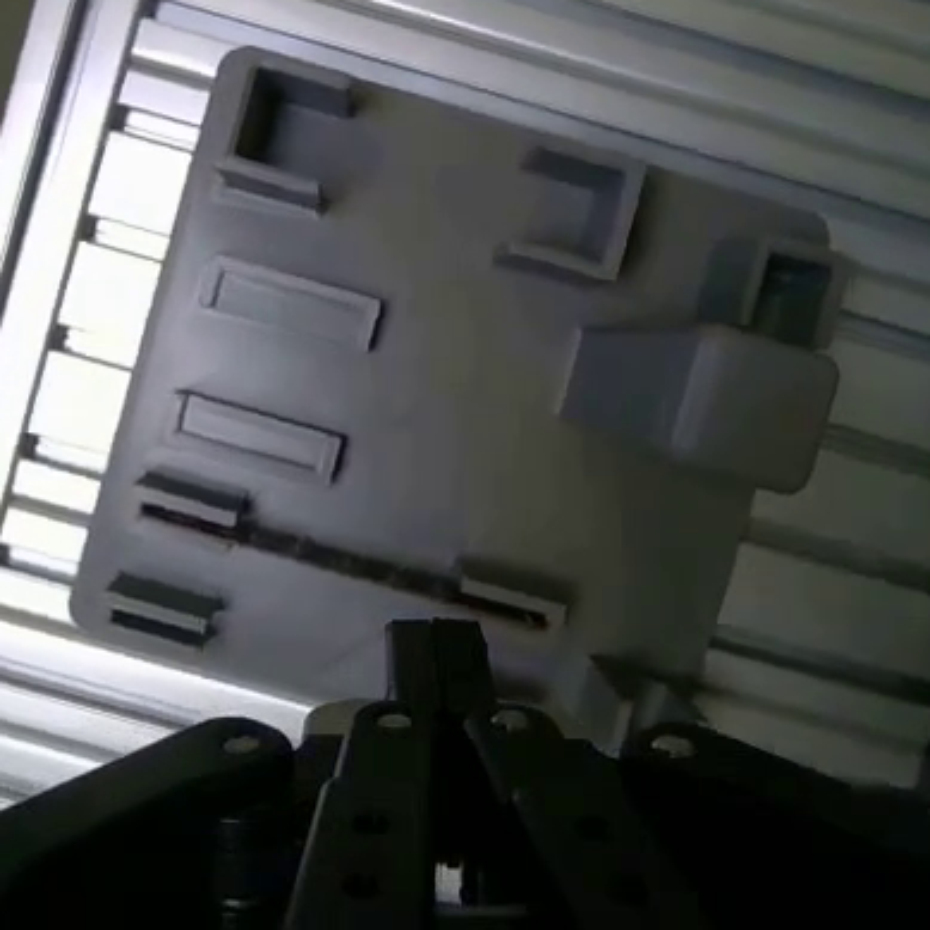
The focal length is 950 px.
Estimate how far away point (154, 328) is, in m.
0.319
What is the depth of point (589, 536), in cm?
32.4
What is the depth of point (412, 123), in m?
0.320
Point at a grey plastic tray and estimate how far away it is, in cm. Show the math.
Location: (345, 453)
Edge pixels: (148, 337), (748, 508)
Size in the image = sqrt((748 - 148)^2 + (508 - 337)^2) = 624 px
Actual size ≈ 21.5 cm
Depth = focal length * actual size / size in the image = 950 * 21.5 / 624 = 32.7 cm
